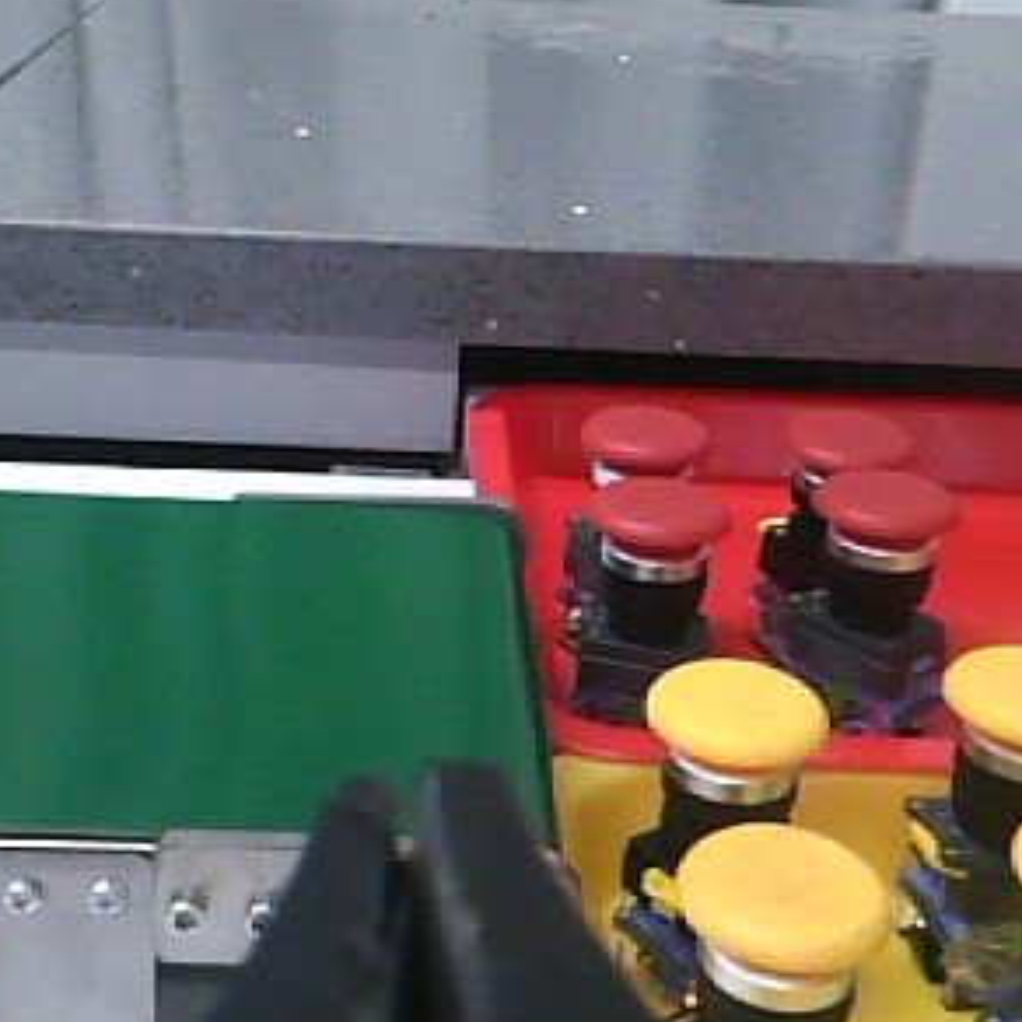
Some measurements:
Is the yellow button at pixel 775,897 under 0.8 inches wide? Yes or no? Answer: no
With respect to the camera, is the yellow button at pixel 775,897 moved farther or closer when it's brought to the red button at pixel 666,519? Answer: farther
Down or up in the picture: which way must the yellow button at pixel 775,897 go to end up at the red button at pixel 666,519? Answer: up
